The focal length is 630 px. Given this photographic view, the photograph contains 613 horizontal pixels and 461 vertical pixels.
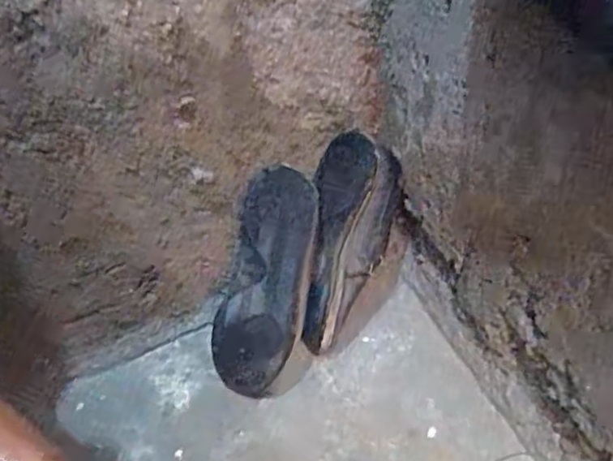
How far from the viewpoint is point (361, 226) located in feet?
2.450

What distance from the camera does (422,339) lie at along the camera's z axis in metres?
0.831

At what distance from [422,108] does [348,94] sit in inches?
3.73

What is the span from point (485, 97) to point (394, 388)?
0.389m

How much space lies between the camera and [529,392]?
0.718m

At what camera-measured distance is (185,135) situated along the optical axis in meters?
0.686

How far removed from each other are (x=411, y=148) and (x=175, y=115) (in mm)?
280

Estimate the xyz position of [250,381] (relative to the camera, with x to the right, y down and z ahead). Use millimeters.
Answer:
(-68, 184, 767)

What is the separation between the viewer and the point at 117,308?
0.801 metres

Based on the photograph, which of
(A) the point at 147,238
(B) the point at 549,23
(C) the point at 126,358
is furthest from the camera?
(C) the point at 126,358

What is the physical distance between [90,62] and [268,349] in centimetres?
37.9

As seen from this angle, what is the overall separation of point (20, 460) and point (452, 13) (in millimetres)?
498

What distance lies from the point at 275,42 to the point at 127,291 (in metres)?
0.360

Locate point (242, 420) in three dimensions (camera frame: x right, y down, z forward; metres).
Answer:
(-0.081, 0.237, 0.783)

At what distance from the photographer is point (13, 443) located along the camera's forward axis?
0.298 metres

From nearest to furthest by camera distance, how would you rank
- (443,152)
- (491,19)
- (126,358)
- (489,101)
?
(491,19) → (489,101) → (443,152) → (126,358)

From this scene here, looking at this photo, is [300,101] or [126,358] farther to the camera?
[126,358]

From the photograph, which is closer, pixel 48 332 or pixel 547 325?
pixel 547 325

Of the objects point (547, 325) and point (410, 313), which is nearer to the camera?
point (547, 325)

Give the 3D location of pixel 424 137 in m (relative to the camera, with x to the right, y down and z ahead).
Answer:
(0.133, -0.104, 0.705)

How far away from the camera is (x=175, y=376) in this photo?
0.829 m

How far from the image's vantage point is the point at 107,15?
0.568 meters

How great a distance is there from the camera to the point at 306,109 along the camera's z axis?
736 millimetres
